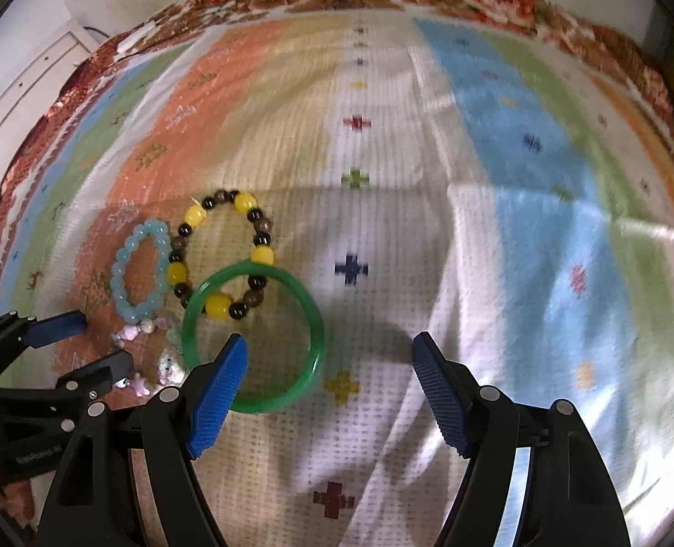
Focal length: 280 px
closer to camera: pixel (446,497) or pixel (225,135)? pixel (446,497)
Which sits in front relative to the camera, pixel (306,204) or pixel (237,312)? pixel (237,312)
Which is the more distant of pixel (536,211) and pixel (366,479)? pixel (536,211)
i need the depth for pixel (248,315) 0.135 m
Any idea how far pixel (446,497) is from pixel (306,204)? 0.170 m
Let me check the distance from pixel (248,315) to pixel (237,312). 0.006 m
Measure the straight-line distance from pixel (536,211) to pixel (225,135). 0.234 m
